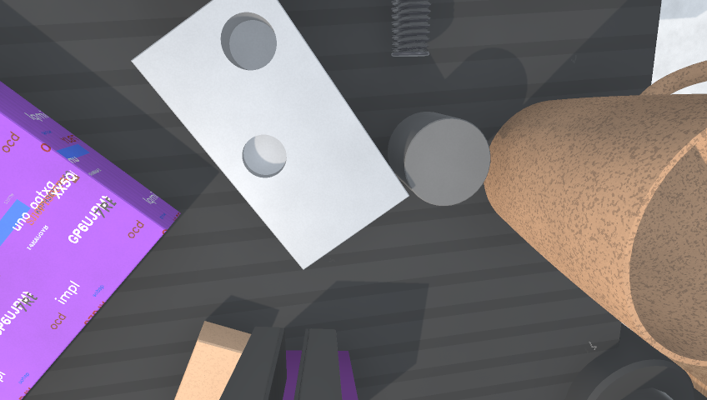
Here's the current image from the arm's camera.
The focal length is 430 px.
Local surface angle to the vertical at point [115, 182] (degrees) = 0
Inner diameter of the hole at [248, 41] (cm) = 2
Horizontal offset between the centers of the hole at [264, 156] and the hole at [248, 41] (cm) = 5
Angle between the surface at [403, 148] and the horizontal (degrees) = 89
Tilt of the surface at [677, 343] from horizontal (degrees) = 89
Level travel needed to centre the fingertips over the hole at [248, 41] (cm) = 7
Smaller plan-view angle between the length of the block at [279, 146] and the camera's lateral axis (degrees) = 56
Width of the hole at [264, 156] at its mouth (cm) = 2
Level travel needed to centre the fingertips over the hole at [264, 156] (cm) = 2
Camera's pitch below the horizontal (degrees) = 72
